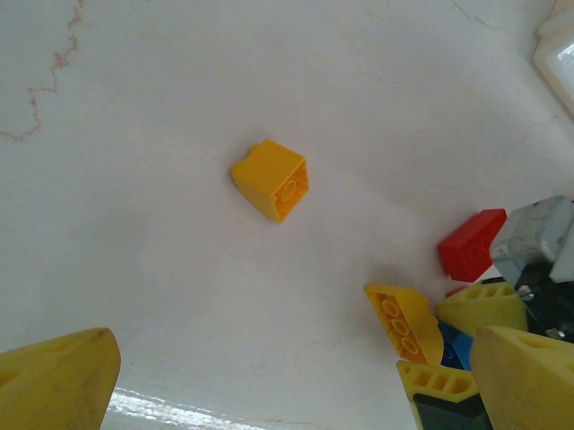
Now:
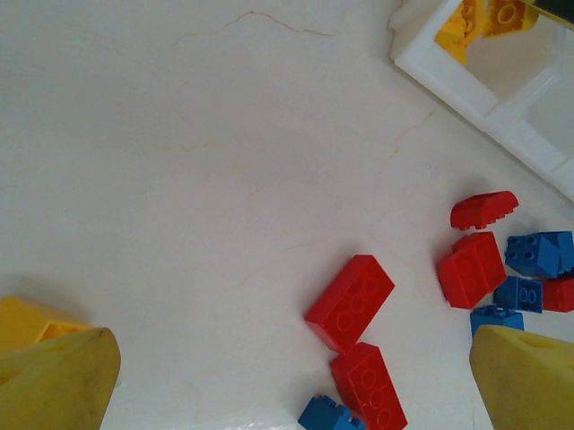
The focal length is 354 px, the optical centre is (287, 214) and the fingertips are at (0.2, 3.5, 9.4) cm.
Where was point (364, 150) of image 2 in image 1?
[500, 127]
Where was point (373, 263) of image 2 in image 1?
[502, 216]
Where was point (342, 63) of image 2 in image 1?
[495, 52]
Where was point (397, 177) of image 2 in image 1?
[521, 159]
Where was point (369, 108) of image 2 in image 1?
[509, 95]
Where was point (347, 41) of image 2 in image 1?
[502, 36]
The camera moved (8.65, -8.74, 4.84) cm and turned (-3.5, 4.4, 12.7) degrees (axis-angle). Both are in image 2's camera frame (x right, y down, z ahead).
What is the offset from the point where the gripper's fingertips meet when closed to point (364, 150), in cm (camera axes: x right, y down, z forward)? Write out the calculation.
In image 1: (500, 127)
Lens distortion: small
Corrected for the turn = (500, 127) rotated by (3.5, -4.4, -12.7) degrees = (443, 67)
Shift in y = 67 - 150 = -83 px
Pixels from centre = 67 - 214 = -147 px
Depth = (focal length × move down - pixels from centre × move ahead) / shift = (354 × (-8.74) - (-147) × 4.84) / (-83) = (-3093.96 - (-711.48)) / (-83) = -2382.48 / (-83) = 28.7 cm
Right of the camera = (x - centre x) × depth / focal length = (364 - 287) × 28.7 / 354 = 6.2 cm
Down from the camera = (y - centre y) × depth / focal length = (150 - 214) × 28.7 / 354 = -5.2 cm
From the fingertips = (right, down, depth) - fingertips = (6.2, -5.2, 28.7) - (0.2, 3.5, 9.4) = (6.0, -8.7, 19.3) cm
Between the fingers? no
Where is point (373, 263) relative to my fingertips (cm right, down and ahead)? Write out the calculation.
In image 1: (502, 216)
Lens distortion: small
Corrected for the turn = (502, 216) rotated by (3.5, -4.4, -12.7) degrees = (461, 152)
Shift in y = 152 - 263 = -111 px
Pixels from centre = 152 - 214 = -62 px
Depth = (focal length × move down - pixels from centre × move ahead) / shift = (354 × (-8.74) - (-62) × 4.84) / (-111) = (-3093.96 - (-300.08)) / (-111) = -2793.88 / (-111) = 25.2 cm
Right of the camera = (x - centre x) × depth / focal length = (373 - 287) × 25.2 / 354 = 6.1 cm
Down from the camera = (y - centre y) × depth / focal length = (263 - 214) × 25.2 / 354 = 3.5 cm
From the fingertips = (right, down, depth) - fingertips = (6.1, 3.5, 25.2) - (0.2, 3.5, 9.4) = (5.9, 0.0, 15.8) cm
Between the fingers? no
